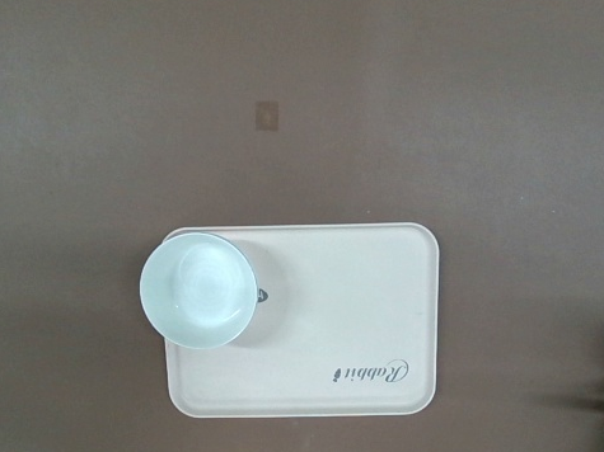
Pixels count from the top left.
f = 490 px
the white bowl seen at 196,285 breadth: 0.120 m.
